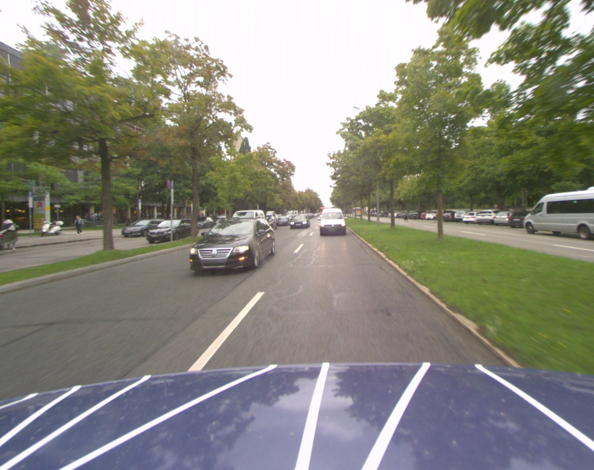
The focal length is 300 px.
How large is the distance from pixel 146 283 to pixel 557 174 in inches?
386

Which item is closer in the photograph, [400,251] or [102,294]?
[102,294]

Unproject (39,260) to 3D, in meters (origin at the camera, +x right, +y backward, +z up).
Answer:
(-11.03, -14.29, -1.04)

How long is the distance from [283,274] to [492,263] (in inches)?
225

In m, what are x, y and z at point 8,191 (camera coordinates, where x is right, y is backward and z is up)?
(-20.89, -23.96, 3.24)

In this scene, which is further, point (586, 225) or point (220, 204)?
point (220, 204)

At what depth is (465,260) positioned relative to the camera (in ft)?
26.5

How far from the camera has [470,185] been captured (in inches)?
1312

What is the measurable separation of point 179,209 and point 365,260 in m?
67.8

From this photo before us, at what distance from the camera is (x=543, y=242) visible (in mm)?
14158

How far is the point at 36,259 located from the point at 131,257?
18.5 ft

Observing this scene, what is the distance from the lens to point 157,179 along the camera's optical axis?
131 ft

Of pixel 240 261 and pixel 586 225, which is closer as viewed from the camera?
pixel 240 261

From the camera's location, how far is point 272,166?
3722 cm

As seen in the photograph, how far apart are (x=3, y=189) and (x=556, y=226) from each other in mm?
37216

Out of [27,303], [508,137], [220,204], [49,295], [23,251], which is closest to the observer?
[508,137]

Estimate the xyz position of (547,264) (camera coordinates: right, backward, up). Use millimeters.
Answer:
(6625, -7286, -799)

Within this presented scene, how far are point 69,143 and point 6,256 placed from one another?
9551mm

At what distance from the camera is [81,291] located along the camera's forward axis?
7809mm

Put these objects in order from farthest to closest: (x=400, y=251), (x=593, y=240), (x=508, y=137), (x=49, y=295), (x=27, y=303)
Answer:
(x=593, y=240)
(x=400, y=251)
(x=49, y=295)
(x=27, y=303)
(x=508, y=137)

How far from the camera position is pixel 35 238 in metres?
24.2

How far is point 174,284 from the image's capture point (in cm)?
800

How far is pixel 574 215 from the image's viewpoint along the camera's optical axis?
14913 millimetres
